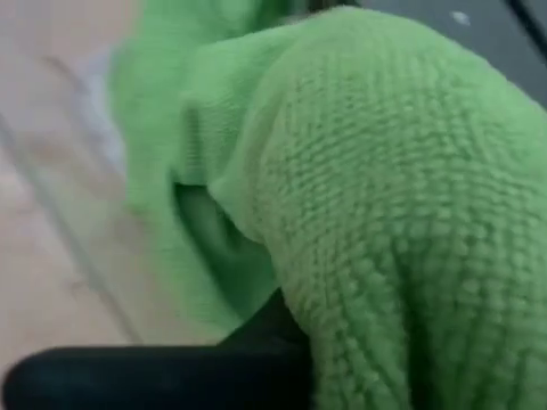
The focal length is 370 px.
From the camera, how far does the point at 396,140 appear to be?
0.209ft

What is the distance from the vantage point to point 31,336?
0.648 ft

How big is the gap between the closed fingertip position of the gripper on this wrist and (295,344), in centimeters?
5.2

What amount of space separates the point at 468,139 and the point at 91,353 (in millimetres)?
62

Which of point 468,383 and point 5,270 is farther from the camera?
point 5,270

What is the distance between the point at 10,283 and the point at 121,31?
5.85 inches

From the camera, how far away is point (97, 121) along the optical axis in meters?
0.215

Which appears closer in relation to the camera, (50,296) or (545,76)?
(50,296)

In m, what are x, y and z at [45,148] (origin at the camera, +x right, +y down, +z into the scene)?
(-0.121, -0.030, 0.210)

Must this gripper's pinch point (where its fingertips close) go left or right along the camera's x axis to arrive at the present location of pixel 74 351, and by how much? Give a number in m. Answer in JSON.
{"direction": "left", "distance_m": 0.040}

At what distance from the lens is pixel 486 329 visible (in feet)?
0.164

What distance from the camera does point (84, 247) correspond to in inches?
8.10

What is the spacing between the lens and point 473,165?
59 millimetres

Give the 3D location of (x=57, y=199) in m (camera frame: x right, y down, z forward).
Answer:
(-0.114, -0.003, 0.207)

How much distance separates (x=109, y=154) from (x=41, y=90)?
0.050m

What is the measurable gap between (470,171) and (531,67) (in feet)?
5.090

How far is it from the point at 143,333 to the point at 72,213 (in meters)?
0.074

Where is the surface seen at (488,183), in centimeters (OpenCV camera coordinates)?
(3.5, -0.3, 5.7)

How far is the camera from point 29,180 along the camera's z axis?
20.7 centimetres

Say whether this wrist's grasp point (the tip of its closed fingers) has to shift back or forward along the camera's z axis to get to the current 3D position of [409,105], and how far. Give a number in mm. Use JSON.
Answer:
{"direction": "back", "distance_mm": 42}

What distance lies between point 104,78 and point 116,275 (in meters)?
0.110

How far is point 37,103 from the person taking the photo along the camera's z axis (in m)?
0.213

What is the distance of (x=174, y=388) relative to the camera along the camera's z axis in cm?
3.7

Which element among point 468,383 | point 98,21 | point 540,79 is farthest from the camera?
point 540,79

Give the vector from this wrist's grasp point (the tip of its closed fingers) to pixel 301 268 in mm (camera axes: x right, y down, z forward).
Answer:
(-16, -8, -40)

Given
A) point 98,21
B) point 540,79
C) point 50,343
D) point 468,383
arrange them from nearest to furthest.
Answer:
point 468,383 < point 50,343 < point 98,21 < point 540,79
